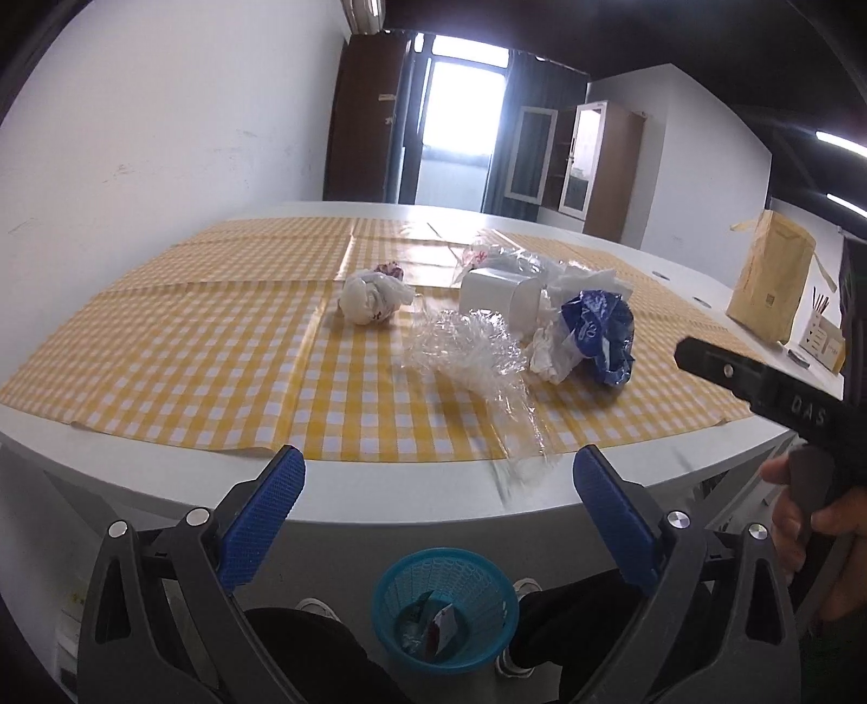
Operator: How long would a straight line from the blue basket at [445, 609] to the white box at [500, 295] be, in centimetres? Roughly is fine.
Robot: 68 cm.
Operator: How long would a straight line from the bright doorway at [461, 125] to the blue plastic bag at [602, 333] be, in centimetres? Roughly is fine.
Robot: 373 cm.
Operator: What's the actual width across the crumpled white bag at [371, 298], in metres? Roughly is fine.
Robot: 0.06 m.
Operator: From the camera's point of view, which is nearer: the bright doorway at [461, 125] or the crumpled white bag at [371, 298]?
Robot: The crumpled white bag.
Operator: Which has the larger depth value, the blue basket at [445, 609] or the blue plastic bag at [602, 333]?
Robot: The blue basket.
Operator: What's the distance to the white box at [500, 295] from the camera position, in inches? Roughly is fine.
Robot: 11 in.
